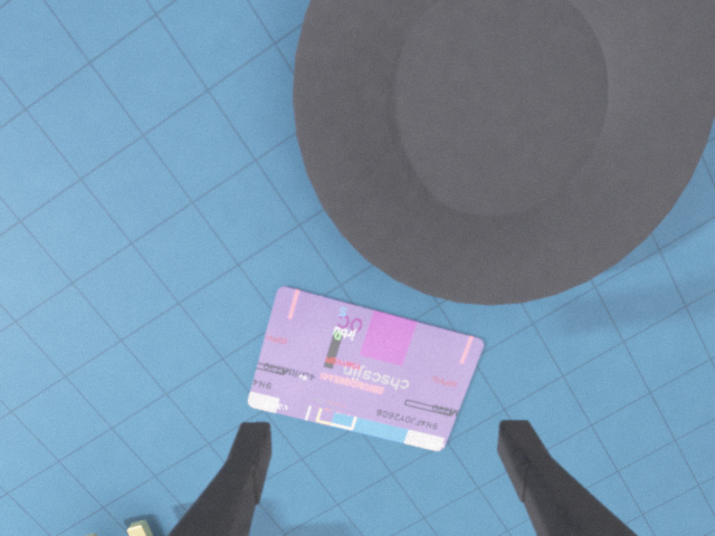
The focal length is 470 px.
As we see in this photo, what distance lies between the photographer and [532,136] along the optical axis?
0.556 feet

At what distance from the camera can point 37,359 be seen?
18.7 centimetres

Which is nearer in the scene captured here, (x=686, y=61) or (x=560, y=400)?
(x=686, y=61)

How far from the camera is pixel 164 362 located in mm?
190

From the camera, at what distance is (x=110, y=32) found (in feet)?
0.522

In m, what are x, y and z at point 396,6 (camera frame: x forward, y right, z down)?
(0.153, 0.012, -0.084)

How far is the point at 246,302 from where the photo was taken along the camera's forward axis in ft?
0.607

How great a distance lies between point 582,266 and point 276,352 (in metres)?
0.120

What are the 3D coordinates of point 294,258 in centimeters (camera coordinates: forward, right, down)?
(18.1, -2.4, -0.4)

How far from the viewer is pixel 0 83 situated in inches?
6.36

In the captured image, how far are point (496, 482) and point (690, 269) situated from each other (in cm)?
12.1

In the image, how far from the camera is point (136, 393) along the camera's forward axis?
0.193m

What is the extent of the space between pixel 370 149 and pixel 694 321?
151 mm

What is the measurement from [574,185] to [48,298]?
0.662 feet

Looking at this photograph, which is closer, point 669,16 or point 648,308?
point 669,16

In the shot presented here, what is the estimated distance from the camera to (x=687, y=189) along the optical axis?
18.1cm

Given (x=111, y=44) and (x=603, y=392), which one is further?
(x=603, y=392)
